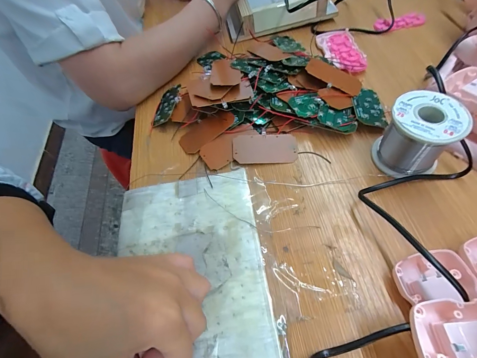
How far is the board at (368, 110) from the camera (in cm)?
32.0
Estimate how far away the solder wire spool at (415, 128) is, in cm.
25.9
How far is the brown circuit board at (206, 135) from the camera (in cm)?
33.0
